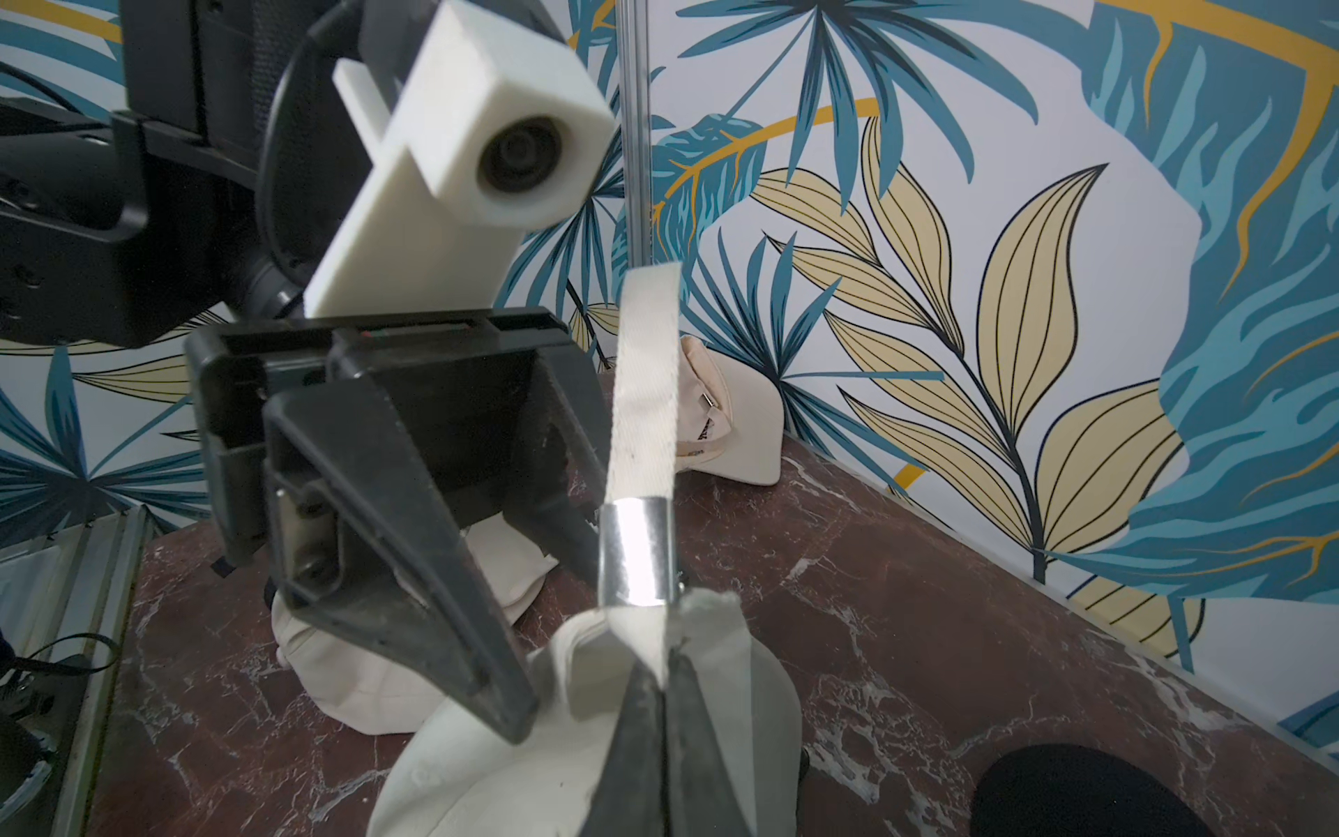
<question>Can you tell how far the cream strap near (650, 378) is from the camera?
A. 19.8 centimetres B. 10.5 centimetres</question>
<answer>B. 10.5 centimetres</answer>
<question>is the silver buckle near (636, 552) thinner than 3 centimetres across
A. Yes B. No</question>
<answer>A. Yes</answer>
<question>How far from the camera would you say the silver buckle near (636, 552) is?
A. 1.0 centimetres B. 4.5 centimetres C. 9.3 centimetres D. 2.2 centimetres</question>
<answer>C. 9.3 centimetres</answer>
